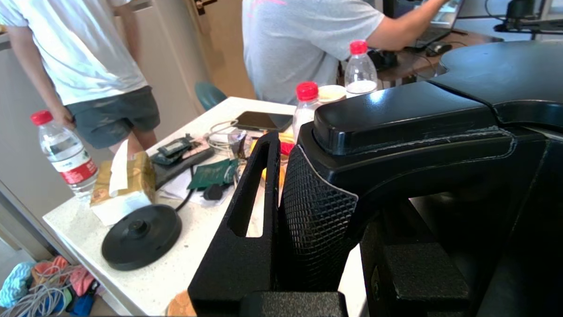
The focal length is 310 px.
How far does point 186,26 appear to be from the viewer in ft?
7.16

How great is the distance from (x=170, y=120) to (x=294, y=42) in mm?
1432

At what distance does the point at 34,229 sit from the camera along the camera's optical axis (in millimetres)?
1638

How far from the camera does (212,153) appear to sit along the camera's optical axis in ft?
2.41

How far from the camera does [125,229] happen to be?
544 mm

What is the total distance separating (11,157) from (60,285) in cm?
70.7

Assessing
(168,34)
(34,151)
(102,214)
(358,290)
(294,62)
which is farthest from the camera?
(168,34)

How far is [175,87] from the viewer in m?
2.14

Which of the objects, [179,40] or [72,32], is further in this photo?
[179,40]

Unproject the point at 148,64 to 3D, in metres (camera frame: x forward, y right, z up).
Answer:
(1.843, -0.801, 0.565)

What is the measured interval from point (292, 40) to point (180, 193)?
23.19 inches

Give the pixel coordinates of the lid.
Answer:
[503,75]

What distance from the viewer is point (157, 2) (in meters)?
1.89

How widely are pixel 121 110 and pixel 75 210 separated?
60.3 cm

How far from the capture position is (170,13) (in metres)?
2.01

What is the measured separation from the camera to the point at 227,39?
2576mm

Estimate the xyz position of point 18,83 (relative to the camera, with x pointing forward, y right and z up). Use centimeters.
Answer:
(139.7, -120.0, 34.2)

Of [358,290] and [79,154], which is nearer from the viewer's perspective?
[358,290]
